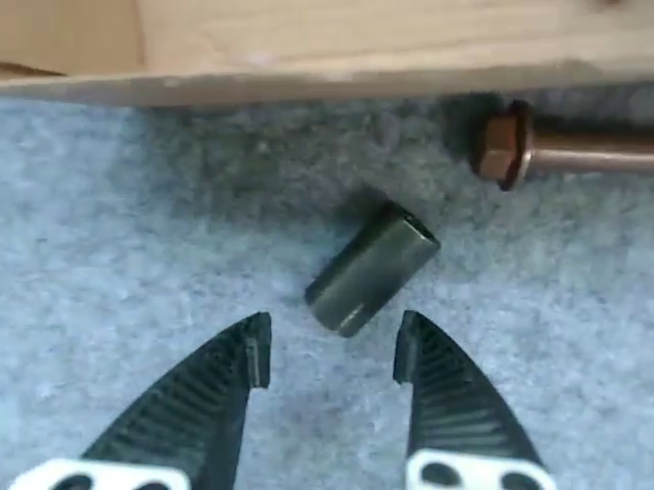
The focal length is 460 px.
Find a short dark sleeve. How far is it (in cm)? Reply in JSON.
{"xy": [374, 268], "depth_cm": 14.4}
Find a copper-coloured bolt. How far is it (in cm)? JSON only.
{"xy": [552, 149], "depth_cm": 12.1}
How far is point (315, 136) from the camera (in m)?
0.146
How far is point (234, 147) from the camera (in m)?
0.155
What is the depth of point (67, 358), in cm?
20.0
